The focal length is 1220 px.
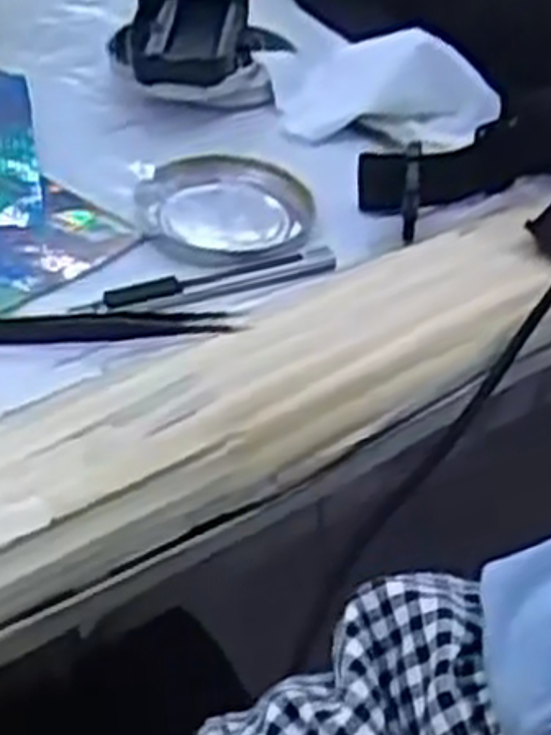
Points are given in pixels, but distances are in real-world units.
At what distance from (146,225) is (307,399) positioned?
0.436 ft

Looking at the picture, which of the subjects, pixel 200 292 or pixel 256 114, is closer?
pixel 200 292

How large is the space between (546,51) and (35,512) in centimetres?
38.5

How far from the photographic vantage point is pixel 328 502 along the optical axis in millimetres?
519

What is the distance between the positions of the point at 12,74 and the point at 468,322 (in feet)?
0.94

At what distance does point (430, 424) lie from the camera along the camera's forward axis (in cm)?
51.6

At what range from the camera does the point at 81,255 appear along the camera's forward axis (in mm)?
545

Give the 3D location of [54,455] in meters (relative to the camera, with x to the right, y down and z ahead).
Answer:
(-0.079, 0.032, 0.439)

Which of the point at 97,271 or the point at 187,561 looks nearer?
the point at 187,561

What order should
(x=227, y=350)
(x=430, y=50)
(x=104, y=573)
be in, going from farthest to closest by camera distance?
(x=430, y=50) > (x=227, y=350) > (x=104, y=573)

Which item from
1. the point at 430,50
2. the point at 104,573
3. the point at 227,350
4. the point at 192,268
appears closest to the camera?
the point at 104,573

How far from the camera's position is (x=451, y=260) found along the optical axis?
546mm

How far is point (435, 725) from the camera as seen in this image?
34.0cm

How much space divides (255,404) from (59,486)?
82 millimetres

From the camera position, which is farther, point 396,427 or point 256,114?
point 256,114

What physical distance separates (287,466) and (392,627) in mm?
108

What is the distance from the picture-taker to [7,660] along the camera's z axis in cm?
42.6

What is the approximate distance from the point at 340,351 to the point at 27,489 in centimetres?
13.7

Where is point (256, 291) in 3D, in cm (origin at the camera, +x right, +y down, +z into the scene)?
(-0.8, -3.1, 52.3)

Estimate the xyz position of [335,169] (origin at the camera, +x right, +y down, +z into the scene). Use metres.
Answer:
(0.029, -0.093, 0.604)

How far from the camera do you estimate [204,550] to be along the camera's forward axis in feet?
1.54

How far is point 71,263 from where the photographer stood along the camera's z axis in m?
0.54

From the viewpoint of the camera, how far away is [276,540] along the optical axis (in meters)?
0.51
